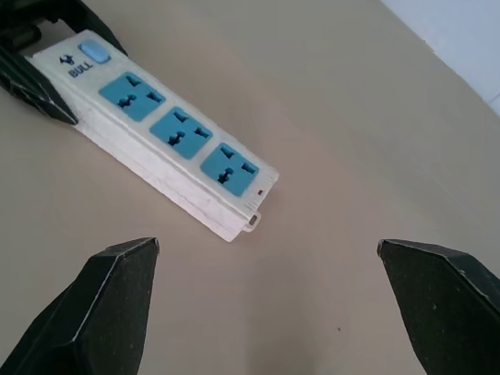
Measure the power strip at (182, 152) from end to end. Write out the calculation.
True size ≈ 17.5 cm
Edges: (44, 49), (257, 209)
Size in the image = √((257 − 44)² + (209 − 49)²) = 266 px
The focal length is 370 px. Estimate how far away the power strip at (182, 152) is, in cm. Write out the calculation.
Distance from the camera = focal length × true size / size in the image = 370 × 17.5 / 266 = 24.3 cm
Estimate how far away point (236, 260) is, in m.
0.27
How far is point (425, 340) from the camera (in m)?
0.08
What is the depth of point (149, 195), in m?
0.26
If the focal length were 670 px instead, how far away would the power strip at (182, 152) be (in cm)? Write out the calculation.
Distance from the camera = focal length × true size / size in the image = 670 × 17.5 / 266 = 44.1 cm
